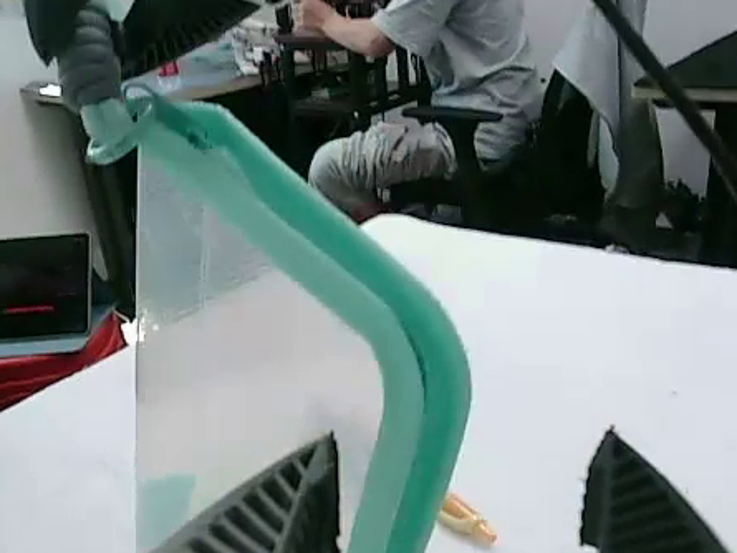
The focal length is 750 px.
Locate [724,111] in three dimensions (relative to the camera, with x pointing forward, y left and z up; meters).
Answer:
(1.629, -0.770, 0.355)

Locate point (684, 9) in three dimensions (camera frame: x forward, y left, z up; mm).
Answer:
(2445, -1020, 861)

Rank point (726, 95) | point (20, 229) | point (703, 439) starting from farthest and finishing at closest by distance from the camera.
1. point (20, 229)
2. point (726, 95)
3. point (703, 439)

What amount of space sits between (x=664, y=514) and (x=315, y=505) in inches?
2.00

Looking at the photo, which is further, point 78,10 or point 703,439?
point 703,439

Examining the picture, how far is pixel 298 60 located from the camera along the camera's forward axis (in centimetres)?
248.0

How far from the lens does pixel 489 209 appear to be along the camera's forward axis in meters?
1.986

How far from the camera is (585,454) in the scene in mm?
415

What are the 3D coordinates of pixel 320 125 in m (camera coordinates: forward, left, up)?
(2.497, 0.158, 0.500)

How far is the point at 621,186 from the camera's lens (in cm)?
178.6

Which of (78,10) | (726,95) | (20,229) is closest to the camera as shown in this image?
(78,10)

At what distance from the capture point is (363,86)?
2298 mm

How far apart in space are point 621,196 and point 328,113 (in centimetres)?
95.4

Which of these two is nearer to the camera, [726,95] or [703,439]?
[703,439]

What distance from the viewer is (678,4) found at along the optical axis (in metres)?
2.447

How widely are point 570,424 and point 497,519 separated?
0.093 m

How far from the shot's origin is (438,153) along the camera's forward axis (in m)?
2.007

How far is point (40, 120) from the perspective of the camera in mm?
2493

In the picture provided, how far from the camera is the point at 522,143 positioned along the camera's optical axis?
6.301 feet

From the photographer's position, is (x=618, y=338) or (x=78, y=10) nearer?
(x=78, y=10)

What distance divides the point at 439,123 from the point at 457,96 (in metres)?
0.104

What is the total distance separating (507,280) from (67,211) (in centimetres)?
228.3

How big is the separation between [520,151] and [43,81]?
157.8 cm
